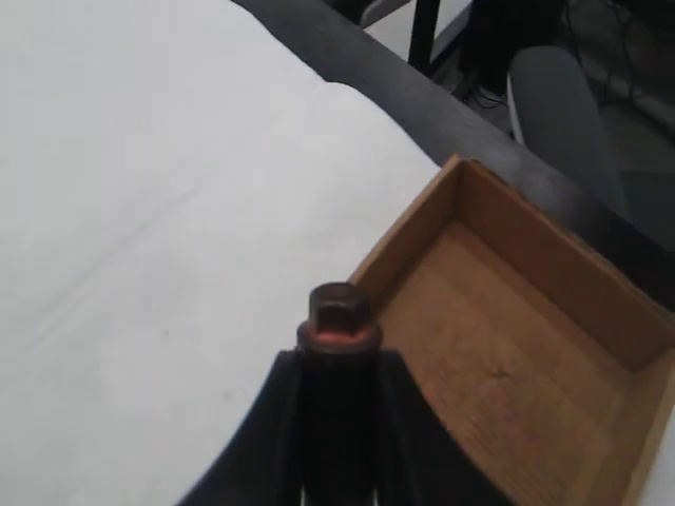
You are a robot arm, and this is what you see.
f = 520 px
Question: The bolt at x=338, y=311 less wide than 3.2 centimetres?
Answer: yes

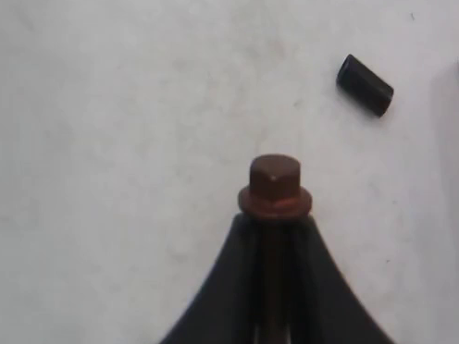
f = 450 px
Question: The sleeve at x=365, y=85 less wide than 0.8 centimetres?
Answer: no

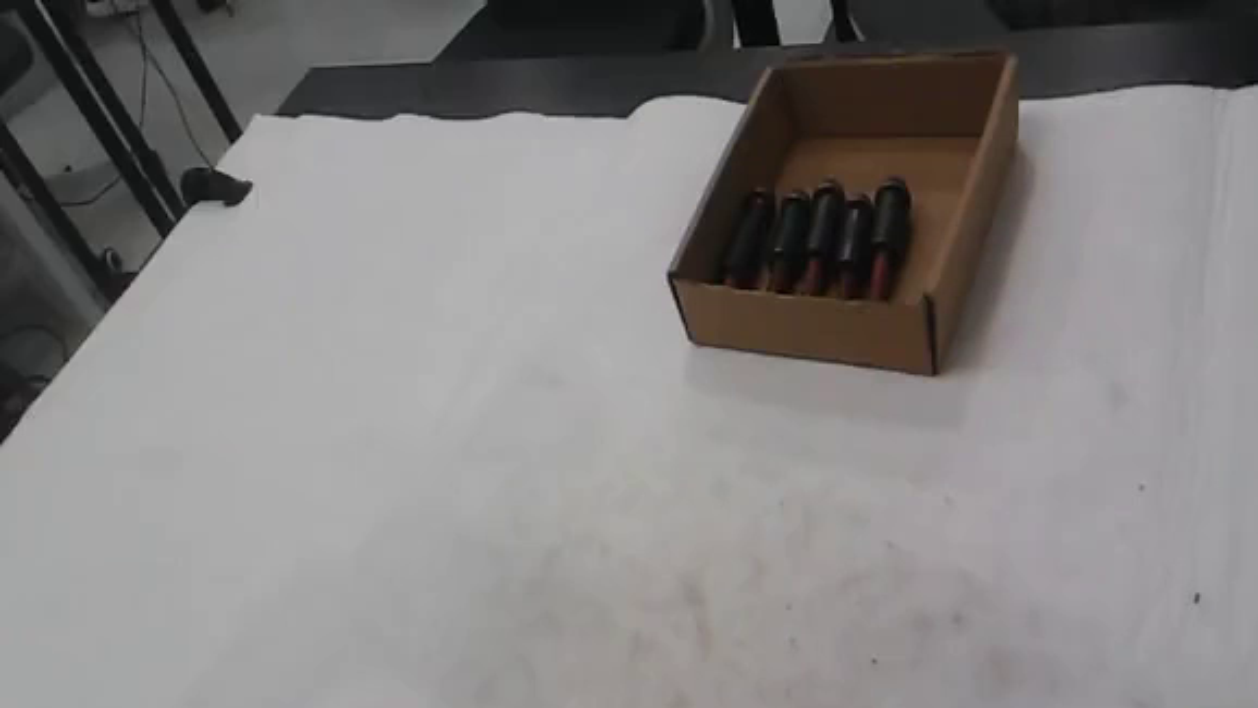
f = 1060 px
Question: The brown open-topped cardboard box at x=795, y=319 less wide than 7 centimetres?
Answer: no

